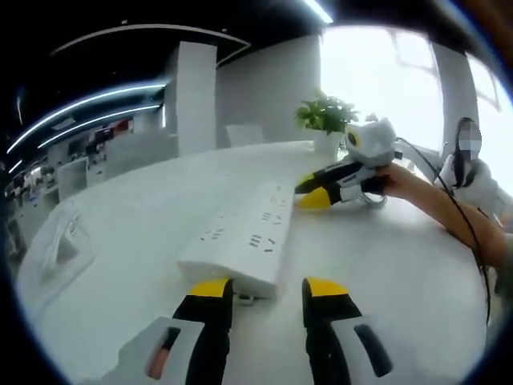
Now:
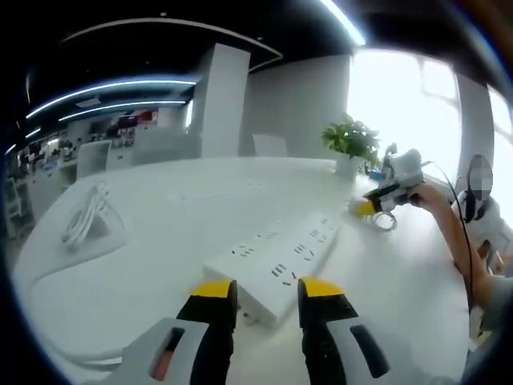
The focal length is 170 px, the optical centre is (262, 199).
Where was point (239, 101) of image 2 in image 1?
[210, 96]
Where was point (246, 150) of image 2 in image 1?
[222, 142]
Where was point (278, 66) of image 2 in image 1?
[246, 56]
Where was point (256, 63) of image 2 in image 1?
[223, 56]
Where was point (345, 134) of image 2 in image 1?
[320, 110]
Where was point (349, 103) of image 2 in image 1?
[322, 81]
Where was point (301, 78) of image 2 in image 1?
[271, 63]
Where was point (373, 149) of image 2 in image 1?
[352, 122]
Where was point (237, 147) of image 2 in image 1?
[215, 141]
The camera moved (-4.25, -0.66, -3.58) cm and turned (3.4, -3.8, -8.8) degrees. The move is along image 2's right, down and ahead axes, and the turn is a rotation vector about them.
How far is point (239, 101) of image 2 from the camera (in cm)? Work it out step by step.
Same point in image 1: (210, 96)
Lens distortion: too large to triangulate
Estimated depth ≈ 244.6 cm
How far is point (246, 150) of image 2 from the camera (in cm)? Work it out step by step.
Same point in image 1: (222, 142)
Lens distortion: small
Corrected for the turn = (222, 142) rotated by (-3.4, 3.8, 8.8) degrees = (242, 149)
Disparity in x = 242 - 246 = -4 px, too small to triangulate
Estimated depth ≈ 339.0 cm
